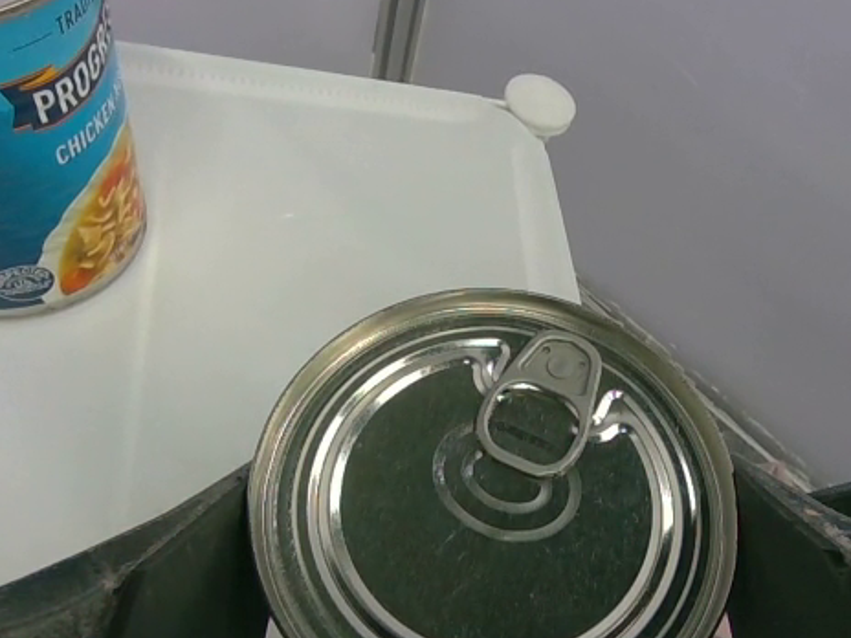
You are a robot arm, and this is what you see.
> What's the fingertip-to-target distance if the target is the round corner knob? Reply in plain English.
About 244 millimetres straight-line.
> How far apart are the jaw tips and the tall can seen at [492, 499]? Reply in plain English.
Roughly 39 millimetres.
